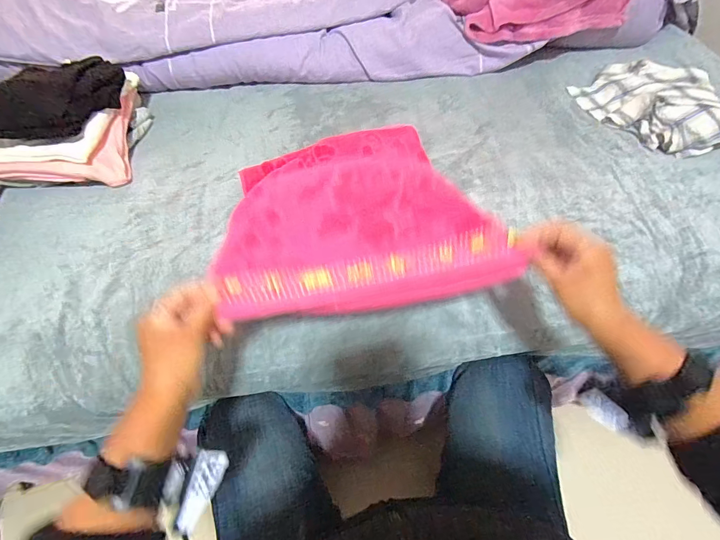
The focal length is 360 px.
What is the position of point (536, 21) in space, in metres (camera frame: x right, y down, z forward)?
(0.387, -0.547, 0.797)

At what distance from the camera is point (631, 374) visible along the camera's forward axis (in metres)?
0.330

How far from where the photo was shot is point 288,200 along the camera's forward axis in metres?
0.555

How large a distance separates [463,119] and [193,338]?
2.296 ft

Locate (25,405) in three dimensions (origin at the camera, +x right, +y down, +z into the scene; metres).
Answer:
(-0.440, 0.179, 0.478)

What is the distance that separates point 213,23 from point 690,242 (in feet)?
3.313

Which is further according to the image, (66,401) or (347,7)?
(347,7)

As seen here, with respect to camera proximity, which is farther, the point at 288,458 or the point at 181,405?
the point at 288,458

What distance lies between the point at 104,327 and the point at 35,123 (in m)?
0.424

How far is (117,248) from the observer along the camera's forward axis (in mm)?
608

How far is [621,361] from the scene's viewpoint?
33.5 cm

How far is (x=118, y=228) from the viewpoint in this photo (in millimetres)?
636

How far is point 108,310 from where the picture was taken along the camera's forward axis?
20.93 inches

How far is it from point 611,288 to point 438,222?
19.8 cm

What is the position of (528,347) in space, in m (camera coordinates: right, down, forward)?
(0.239, 0.110, 0.513)

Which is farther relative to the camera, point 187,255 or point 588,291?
point 187,255

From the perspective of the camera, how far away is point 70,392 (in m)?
0.482

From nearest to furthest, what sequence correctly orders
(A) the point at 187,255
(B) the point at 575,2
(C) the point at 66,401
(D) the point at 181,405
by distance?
(D) the point at 181,405
(C) the point at 66,401
(A) the point at 187,255
(B) the point at 575,2

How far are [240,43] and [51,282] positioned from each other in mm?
634

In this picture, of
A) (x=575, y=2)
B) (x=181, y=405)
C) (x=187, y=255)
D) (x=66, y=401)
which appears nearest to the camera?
(x=181, y=405)

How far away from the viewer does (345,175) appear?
59.1 cm

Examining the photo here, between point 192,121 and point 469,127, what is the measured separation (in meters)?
0.615

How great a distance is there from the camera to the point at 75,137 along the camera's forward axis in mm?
676
